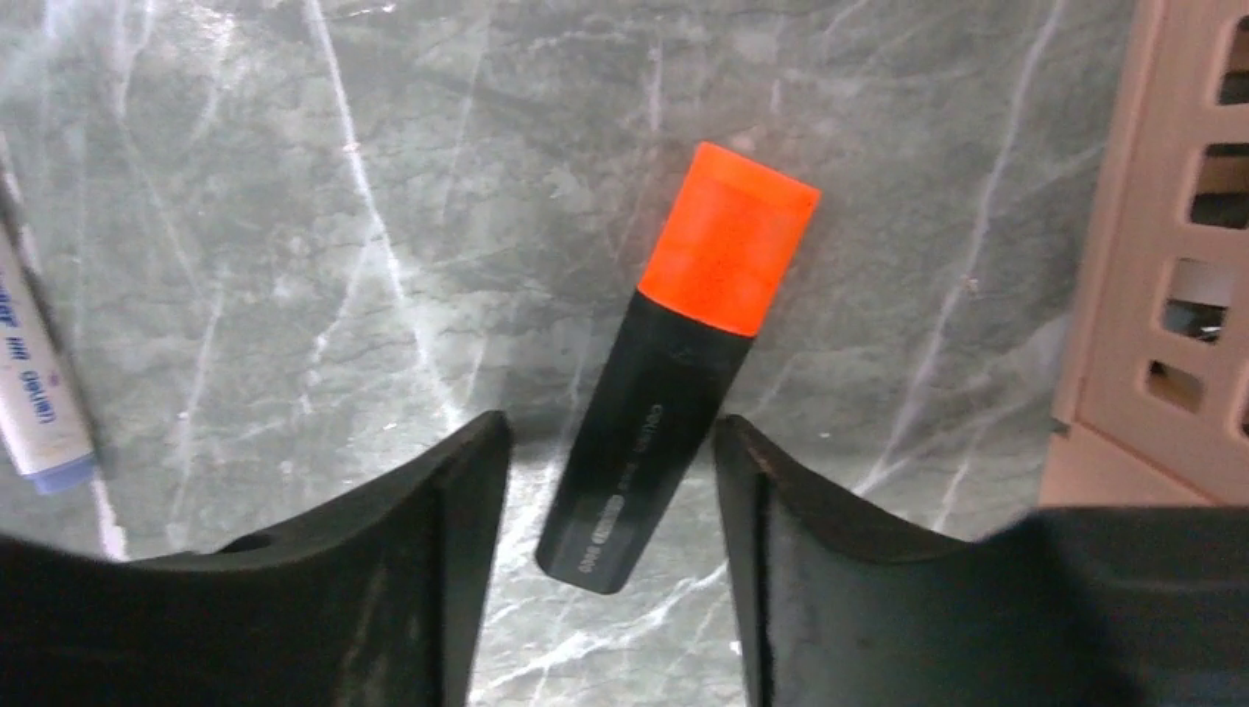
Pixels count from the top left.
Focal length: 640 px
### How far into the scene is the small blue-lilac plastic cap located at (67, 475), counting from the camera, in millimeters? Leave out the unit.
148

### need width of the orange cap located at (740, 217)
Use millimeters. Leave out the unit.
26

